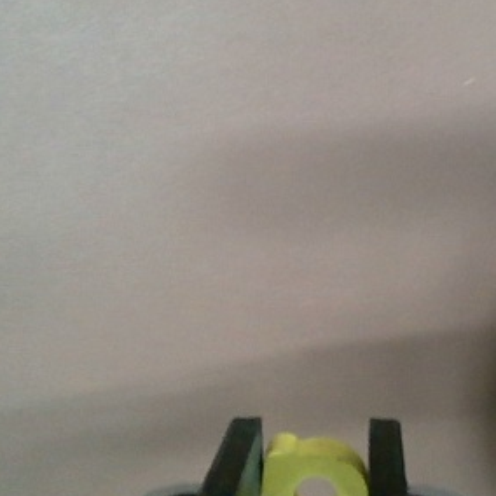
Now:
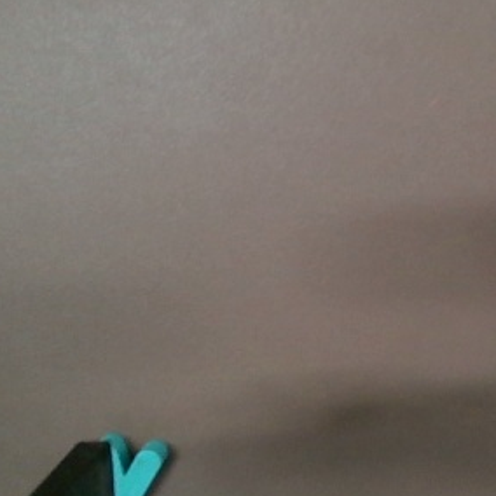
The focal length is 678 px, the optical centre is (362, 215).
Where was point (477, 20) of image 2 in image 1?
[344, 227]
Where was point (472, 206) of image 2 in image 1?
[343, 393]
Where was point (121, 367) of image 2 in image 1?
out of view
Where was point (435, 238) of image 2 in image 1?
[310, 422]
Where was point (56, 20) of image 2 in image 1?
out of view
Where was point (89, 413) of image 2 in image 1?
out of view
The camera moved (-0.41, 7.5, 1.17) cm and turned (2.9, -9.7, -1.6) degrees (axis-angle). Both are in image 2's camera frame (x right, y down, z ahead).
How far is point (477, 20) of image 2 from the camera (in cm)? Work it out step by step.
Same point in image 1: (344, 227)
Lens distortion: small
Without the rotation = (344, 227) rotated by (-2.9, 9.7, 1.6) degrees = (459, 263)
Shift in y = 263 - 20 = 243 px
Pixels from centre = 263 - 215 = 48 px
Depth = (focal length * move down - pixels from centre * move ahead) / shift = (678 * 7.5 - 48 * 1.17) / 243 = (5085 - 56.16) / 243 = 5028.84 / 243 = 20.7 cm
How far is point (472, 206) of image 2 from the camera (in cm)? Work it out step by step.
Same point in image 1: (343, 393)
Lens distortion: small
Without the rotation = (343, 393) rotated by (-2.9, 9.7, 1.6) degrees = (453, 433)
Shift in y = 433 - 206 = 227 px
Pixels from centre = 433 - 215 = 218 px
Depth = (focal length * move down - pixels from centre * move ahead) / shift = (678 * 7.5 - 218 * 1.17) / 227 = (5085 - 255.06) / 227 = 4829.94 / 227 = 21.3 cm
